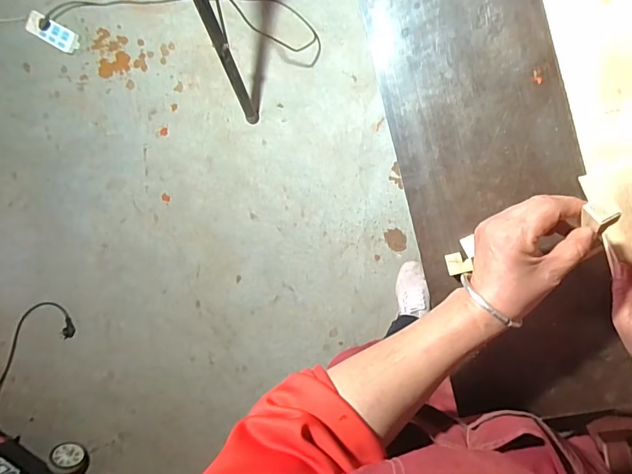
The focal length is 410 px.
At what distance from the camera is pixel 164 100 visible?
4.624ft

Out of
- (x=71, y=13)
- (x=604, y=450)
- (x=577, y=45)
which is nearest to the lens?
(x=577, y=45)

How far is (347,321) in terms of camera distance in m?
1.36

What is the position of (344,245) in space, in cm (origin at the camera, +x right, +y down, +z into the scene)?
(9.4, 2.4, 133.1)

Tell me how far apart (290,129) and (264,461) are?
44.78 inches

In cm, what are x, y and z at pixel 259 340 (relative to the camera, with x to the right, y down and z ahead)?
(-18.3, 34.1, 145.0)

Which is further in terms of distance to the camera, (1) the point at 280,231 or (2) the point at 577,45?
(1) the point at 280,231

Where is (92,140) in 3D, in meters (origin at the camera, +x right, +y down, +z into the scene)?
(-0.752, -0.334, 1.477)

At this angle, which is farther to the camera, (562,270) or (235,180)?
(235,180)

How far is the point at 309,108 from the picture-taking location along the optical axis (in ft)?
4.28

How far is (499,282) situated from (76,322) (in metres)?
1.57

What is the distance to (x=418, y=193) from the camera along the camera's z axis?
0.50m

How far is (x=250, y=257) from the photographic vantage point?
1.43m

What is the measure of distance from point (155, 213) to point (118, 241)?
0.17m

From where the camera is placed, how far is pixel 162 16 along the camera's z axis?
1377 millimetres

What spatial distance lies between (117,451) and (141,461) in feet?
0.36

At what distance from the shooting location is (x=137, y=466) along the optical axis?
1691 millimetres

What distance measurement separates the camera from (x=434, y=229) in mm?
505

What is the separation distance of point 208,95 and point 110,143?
0.39m

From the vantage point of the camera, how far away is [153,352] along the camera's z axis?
1.55 meters

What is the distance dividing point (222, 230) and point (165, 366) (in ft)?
1.72

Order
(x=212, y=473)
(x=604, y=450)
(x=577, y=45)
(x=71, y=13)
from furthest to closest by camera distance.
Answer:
(x=71, y=13) > (x=604, y=450) > (x=577, y=45) > (x=212, y=473)
